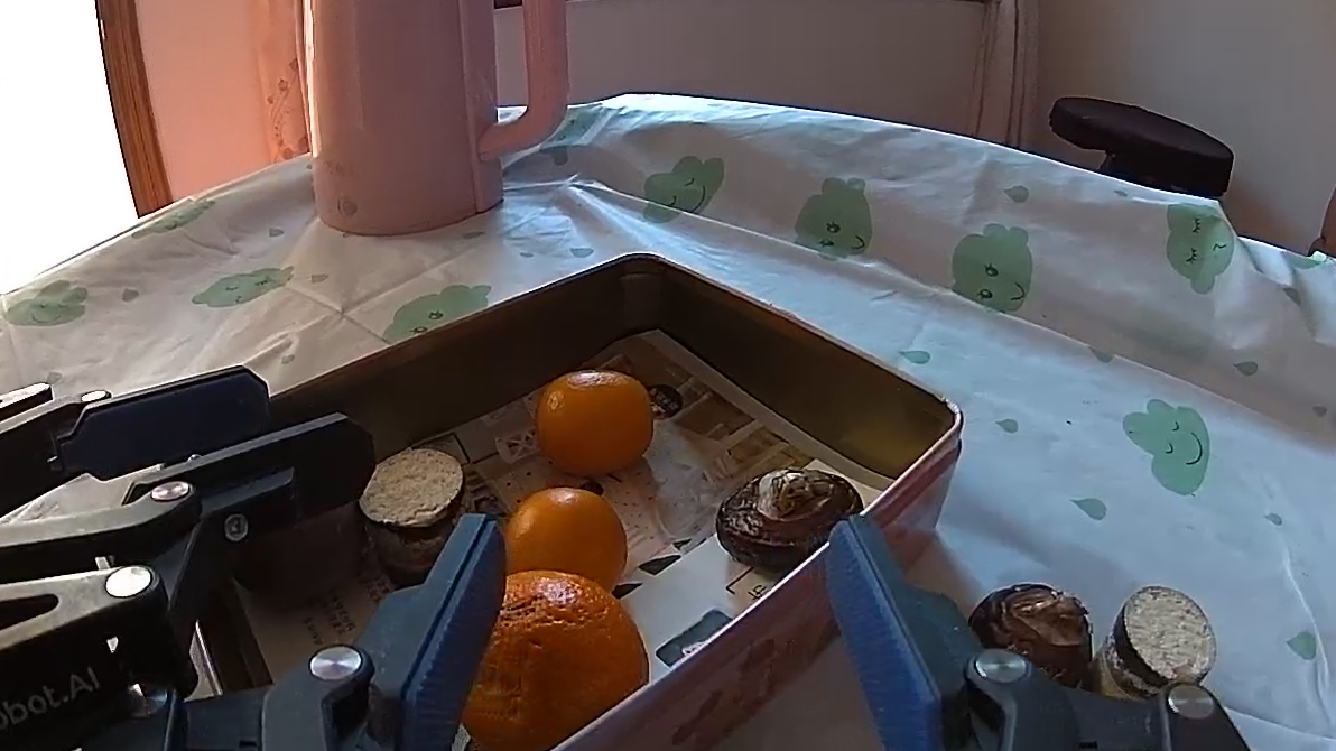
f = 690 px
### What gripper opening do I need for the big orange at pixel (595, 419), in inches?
1.5in.

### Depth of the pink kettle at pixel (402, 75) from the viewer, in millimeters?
374mm.

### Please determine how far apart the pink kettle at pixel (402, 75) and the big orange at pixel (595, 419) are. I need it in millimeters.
282mm.

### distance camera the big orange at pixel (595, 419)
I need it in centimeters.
21.5cm.

